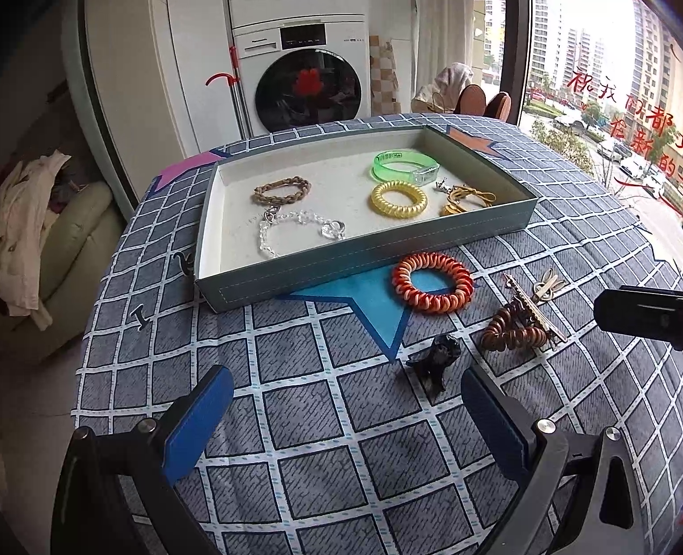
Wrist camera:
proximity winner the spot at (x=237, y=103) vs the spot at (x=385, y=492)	spot at (x=385, y=492)
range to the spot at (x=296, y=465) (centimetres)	11.3
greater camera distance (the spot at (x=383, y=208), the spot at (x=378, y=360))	spot at (x=383, y=208)
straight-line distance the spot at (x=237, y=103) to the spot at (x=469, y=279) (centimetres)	104.7
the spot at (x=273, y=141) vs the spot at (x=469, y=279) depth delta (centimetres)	23.9
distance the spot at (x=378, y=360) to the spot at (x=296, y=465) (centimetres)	7.4
